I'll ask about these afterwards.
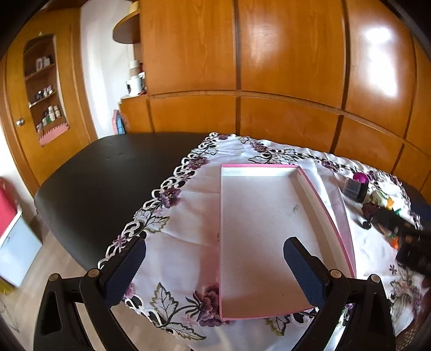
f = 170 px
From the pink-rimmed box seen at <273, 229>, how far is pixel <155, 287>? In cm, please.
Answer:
Around 20 centimeters.
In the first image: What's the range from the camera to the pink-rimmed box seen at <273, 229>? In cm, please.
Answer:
Around 26 centimeters.
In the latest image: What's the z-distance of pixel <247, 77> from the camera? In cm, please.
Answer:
Around 45 centimeters.
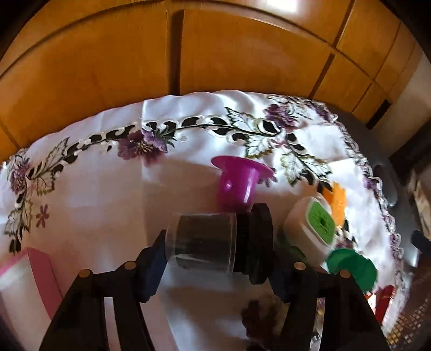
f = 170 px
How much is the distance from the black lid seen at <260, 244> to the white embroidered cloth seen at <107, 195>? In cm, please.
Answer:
Around 14 centimeters.
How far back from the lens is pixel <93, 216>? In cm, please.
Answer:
Around 12 centimeters.
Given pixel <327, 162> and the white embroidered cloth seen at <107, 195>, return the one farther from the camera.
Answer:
Pixel <327, 162>.
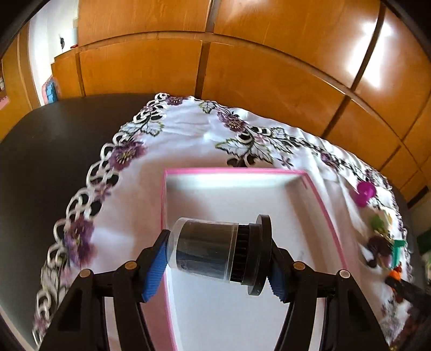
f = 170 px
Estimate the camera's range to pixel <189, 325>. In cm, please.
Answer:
Around 11 centimeters.
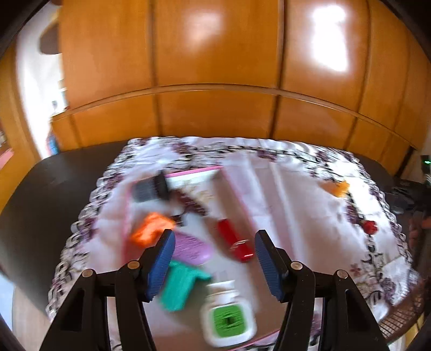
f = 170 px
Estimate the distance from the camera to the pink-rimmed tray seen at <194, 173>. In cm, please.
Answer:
Around 32 centimeters.
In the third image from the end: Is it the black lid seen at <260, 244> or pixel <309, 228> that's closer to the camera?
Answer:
The black lid seen at <260, 244>.
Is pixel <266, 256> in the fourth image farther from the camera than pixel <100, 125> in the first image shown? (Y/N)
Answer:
N.
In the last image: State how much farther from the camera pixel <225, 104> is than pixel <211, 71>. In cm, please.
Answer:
Around 7 centimeters.
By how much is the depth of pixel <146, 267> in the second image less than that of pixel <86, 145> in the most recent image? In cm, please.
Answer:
45 centimeters.
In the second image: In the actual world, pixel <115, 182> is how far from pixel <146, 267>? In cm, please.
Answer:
Around 10 centimeters.
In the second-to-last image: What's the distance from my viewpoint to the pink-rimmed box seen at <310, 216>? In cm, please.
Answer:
Around 19 centimeters.
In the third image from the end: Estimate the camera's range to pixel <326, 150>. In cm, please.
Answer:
Around 22 centimeters.
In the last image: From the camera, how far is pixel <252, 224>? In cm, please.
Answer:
Around 23 centimeters.
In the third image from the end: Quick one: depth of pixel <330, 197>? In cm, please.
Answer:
Around 15 centimeters.
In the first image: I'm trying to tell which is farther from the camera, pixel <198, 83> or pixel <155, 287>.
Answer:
Pixel <198, 83>.
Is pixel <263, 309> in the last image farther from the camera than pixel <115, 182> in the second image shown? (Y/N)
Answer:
Y.
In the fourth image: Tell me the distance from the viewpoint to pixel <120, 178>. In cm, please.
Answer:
Around 35 centimeters.
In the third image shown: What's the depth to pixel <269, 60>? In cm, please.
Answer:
Around 27 centimeters.
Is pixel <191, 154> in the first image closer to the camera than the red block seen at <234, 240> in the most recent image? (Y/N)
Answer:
N.
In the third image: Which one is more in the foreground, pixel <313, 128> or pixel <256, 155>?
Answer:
Pixel <256, 155>.
